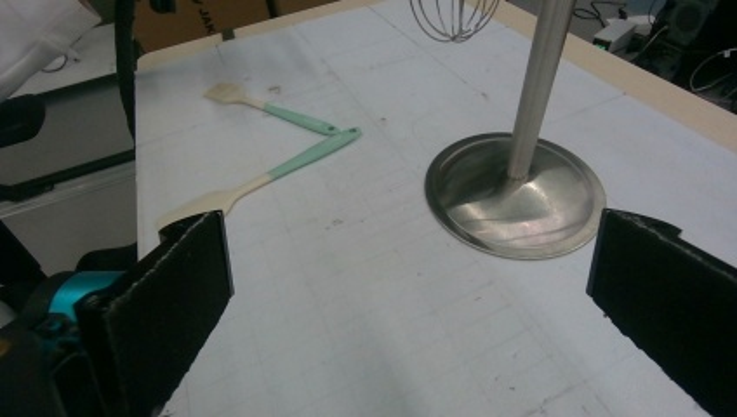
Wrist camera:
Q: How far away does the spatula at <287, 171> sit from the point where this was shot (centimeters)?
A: It's 36.4 cm away.
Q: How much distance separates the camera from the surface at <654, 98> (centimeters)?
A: About 39.9 cm.
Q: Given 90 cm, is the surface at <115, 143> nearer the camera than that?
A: Nope
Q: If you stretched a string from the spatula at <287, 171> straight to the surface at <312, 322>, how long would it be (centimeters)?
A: Roughly 15.9 cm in a straight line.
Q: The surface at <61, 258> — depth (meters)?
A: Somewhere near 1.124 m.
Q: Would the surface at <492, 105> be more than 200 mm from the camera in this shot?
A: Yep
